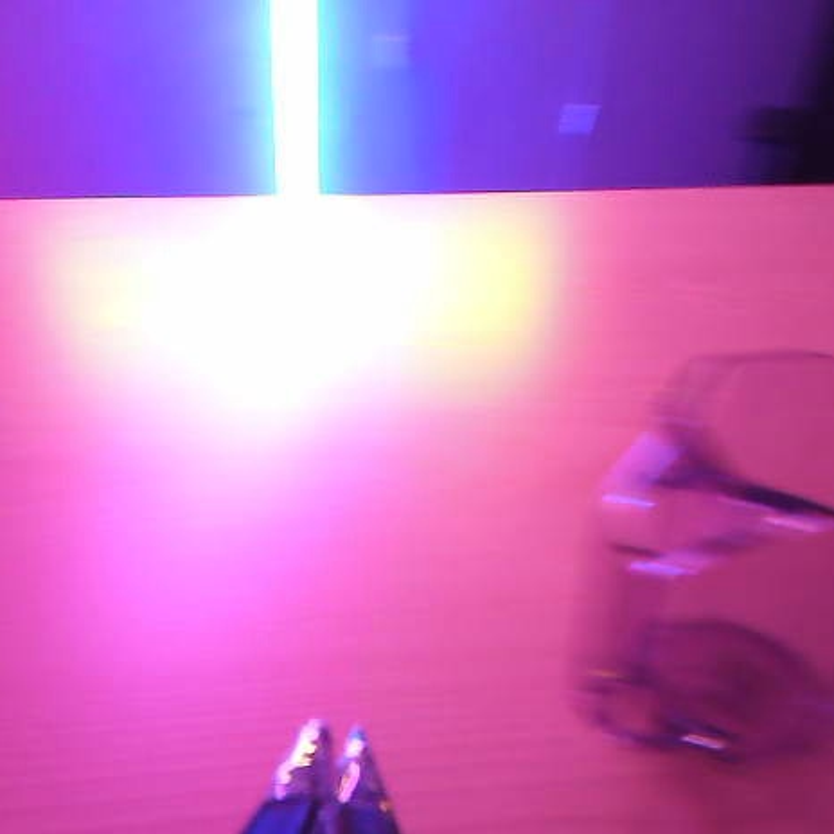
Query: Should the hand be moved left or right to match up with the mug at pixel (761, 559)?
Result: Right.
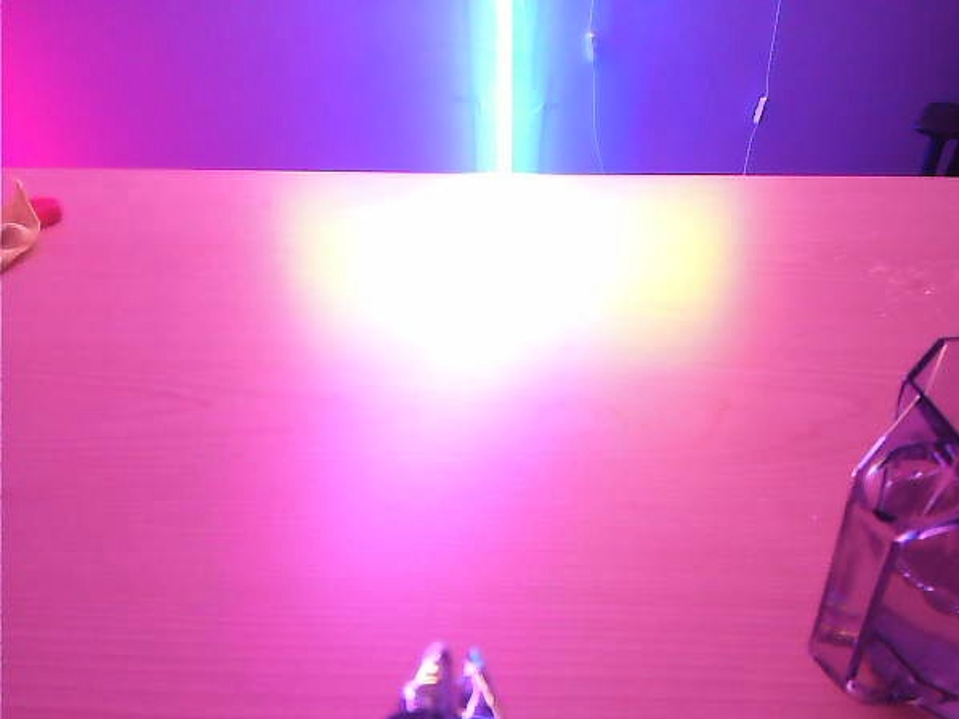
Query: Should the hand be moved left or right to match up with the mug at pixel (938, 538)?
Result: Right.
